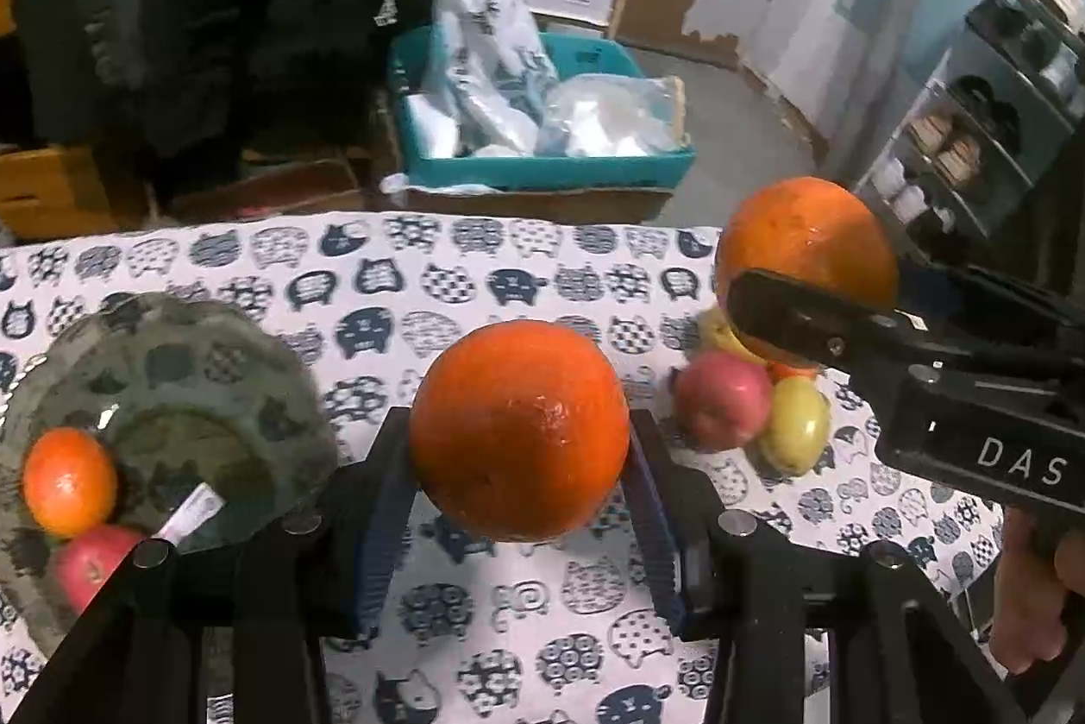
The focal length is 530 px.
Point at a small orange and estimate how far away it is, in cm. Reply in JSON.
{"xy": [521, 416], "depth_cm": 9.4}
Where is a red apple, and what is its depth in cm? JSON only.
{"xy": [723, 396], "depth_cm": 32.9}
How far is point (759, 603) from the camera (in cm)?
5.9
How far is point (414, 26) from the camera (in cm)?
60.9
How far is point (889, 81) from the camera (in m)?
1.195
